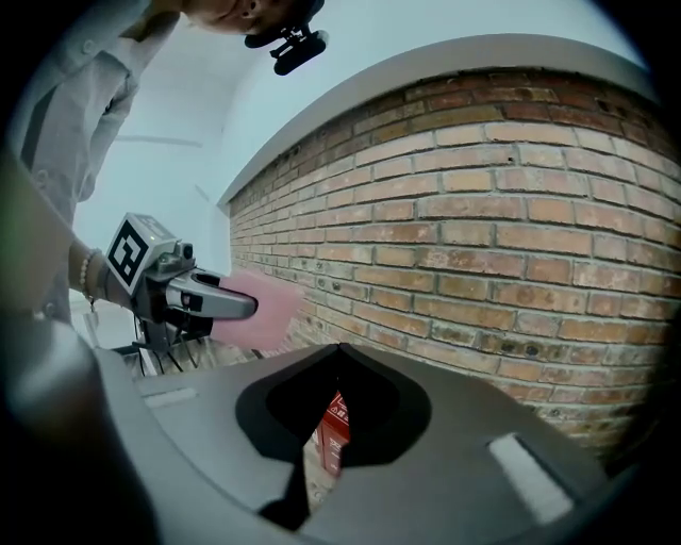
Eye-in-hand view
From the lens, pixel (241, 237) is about 48 inches away.
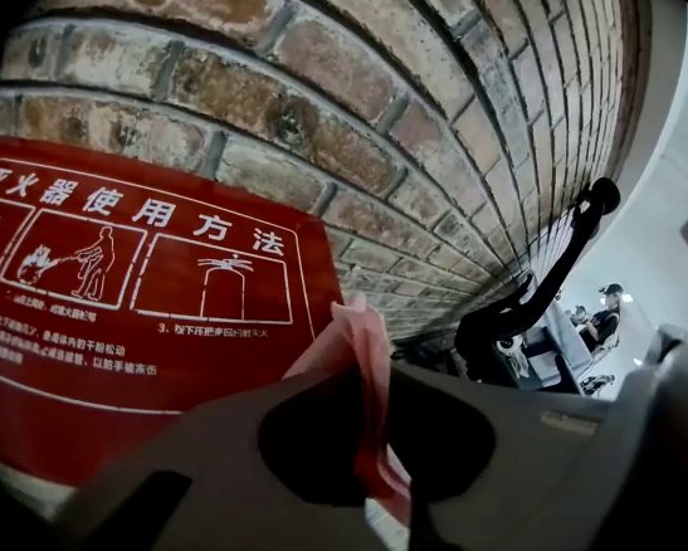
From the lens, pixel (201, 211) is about 4 inches away.
